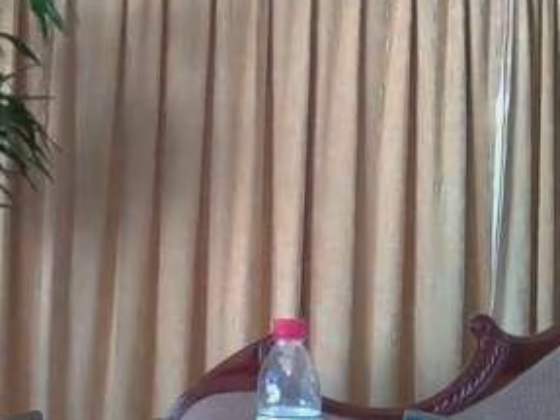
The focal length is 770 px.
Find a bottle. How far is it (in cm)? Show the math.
Position in the image: (289, 393)
Edge pixels: (258, 405), (320, 405)
Size in the image = 320 - 258 = 62 px
Actual size ~ 6.0 cm
Distance from the camera = focal length * actual size / size in the image = 770 * 6.0 / 62 = 74.5 cm
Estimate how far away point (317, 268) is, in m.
2.65
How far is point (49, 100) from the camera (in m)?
2.83
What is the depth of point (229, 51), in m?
2.74
